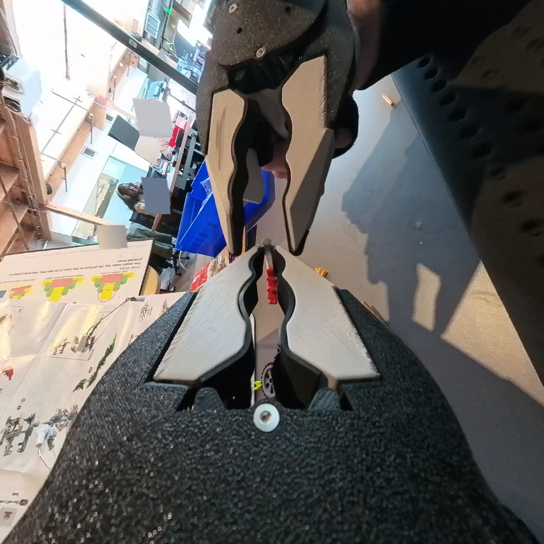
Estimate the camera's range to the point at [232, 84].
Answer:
Measured from the camera, the point at [232, 84] is 5.7 inches away.
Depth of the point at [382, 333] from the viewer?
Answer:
The camera is separated from the point at [382, 333] by 3.0 inches.
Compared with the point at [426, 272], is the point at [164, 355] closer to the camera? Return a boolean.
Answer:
true
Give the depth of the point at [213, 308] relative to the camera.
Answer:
In this image, the depth of the point at [213, 308] is roughly 3.4 inches.
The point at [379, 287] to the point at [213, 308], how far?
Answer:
A string stretched from the point at [379, 287] to the point at [213, 308] would measure 7.2 inches.
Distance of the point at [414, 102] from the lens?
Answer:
As far as I can tell, the point at [414, 102] is 8.6 inches from the camera.
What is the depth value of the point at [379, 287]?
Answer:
The camera is separated from the point at [379, 287] by 8.6 inches.
